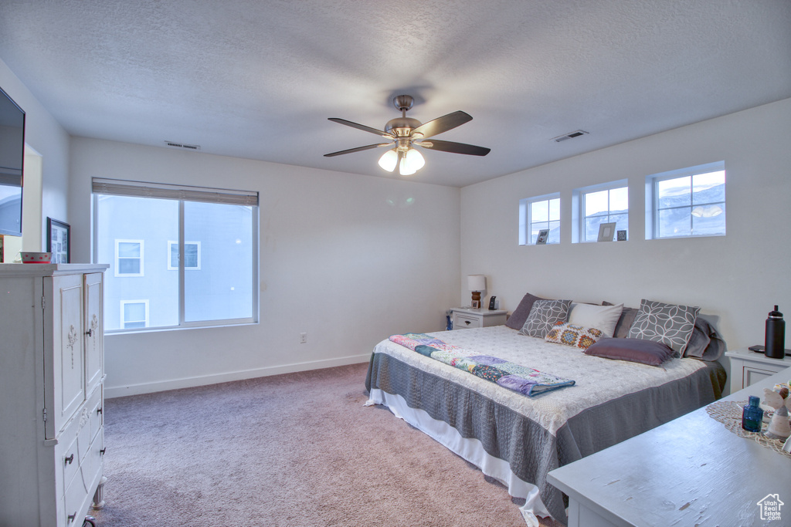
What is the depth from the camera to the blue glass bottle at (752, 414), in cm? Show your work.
Edges: (755, 396), (750, 431)
Real span across the view ~ 11.3 cm
Span in pixels = sqrt((755 - 750)**2 + (431 - 396)**2) = 35 px
Focal length ~ 370 px
Distance from the camera = focal length * real span / span in pixels = 370 * 11.3 / 35 = 119.5 cm
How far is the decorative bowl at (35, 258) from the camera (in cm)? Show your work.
Edges: (21, 257), (51, 257)
Real span across the view ~ 11.5 cm
Span in pixels = 51 - 21 = 30 px
Distance from the camera = focal length * real span / span in pixels = 370 * 11.5 / 30 = 141.8 cm
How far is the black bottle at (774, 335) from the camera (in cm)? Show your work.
Edges: (775, 305), (774, 358)
Real span across the view ~ 33.3 cm
Span in pixels = sqrt((775 - 774)**2 + (358 - 305)**2) = 53 px
Distance from the camera = focal length * real span / span in pixels = 370 * 33.3 / 53 = 232.5 cm
